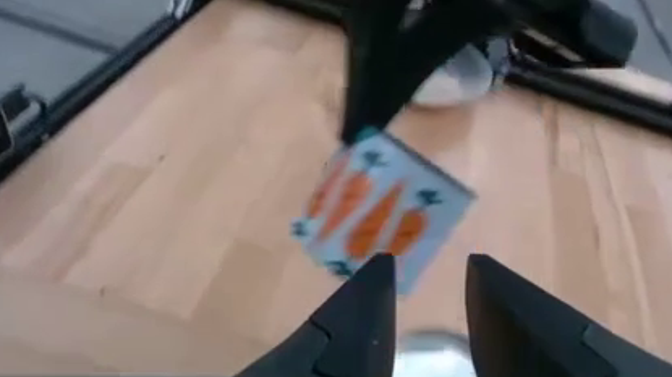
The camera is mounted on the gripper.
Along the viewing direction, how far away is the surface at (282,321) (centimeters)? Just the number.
38.9
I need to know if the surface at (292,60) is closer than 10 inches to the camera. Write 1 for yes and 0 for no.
0
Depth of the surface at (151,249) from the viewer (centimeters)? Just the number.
41.4
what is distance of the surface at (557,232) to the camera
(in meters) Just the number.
0.517
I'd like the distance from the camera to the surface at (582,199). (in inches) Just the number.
22.2
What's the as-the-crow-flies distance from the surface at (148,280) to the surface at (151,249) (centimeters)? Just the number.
2.9
